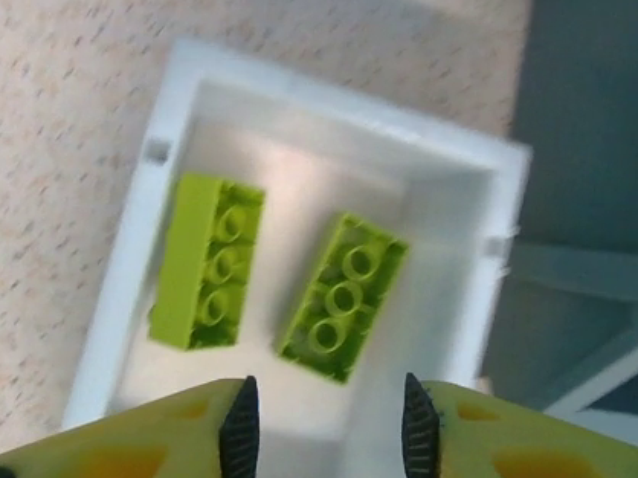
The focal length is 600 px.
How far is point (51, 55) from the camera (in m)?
0.238
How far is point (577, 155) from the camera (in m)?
0.221
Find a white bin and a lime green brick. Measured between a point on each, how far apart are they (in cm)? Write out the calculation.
White bin: pixel (295, 155), depth ≈ 25.8 cm
Lime green brick: pixel (196, 313), depth ≈ 22.0 cm
Offset across the image ≈ 7.0 cm
Depth offset = 25.8 - 22.0 = 3.8 cm
Total distance = √(offset across the image² + depth offset²) = √(7.0² + 3.8²) = 8.0 cm
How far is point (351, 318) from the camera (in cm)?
24.3
